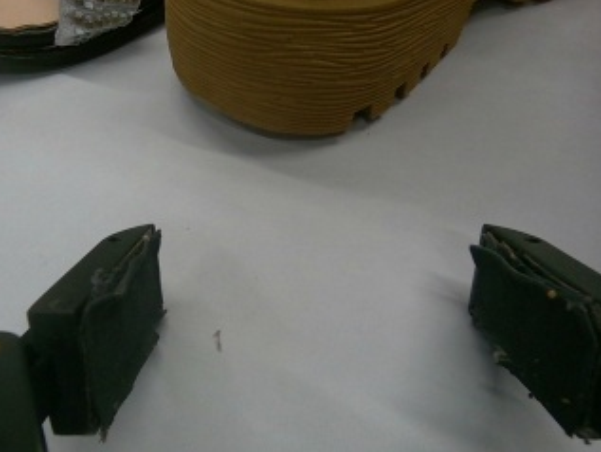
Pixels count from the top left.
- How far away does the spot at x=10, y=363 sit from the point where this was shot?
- I'd say 5.2 centimetres.
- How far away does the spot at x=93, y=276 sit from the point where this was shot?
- I'd say 6.6 centimetres.
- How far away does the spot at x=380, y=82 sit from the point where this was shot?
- I'd say 12.9 centimetres.
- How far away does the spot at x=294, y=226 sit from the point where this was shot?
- I'd say 12.0 centimetres.
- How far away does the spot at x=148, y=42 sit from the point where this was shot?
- I'd say 17.3 centimetres.
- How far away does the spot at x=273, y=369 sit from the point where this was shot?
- I'd say 9.6 centimetres.
